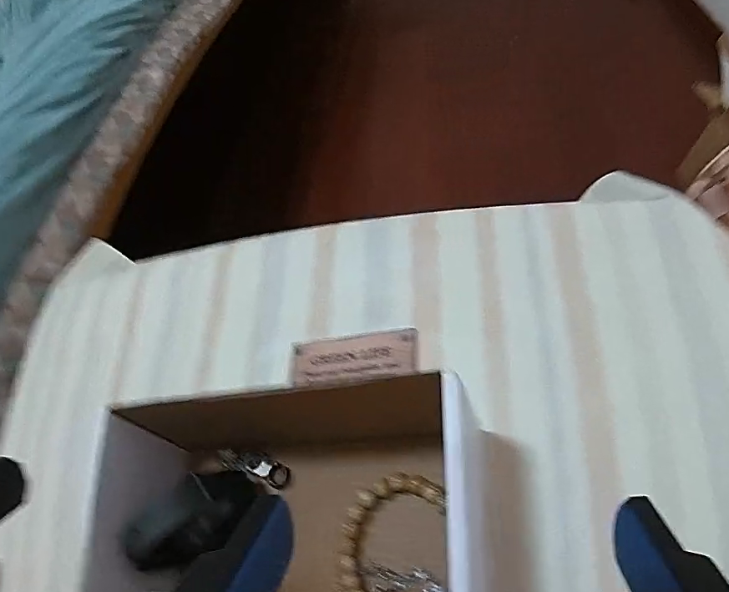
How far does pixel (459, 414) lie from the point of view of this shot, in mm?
The camera is 175 mm from pixel (459, 414).

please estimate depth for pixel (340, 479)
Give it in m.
About 0.250 m from the camera.

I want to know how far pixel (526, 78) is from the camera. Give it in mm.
That's 1098 mm.

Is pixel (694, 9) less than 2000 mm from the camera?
Yes

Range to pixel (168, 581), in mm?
Its depth is about 239 mm.

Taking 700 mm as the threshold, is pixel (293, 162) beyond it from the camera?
Yes

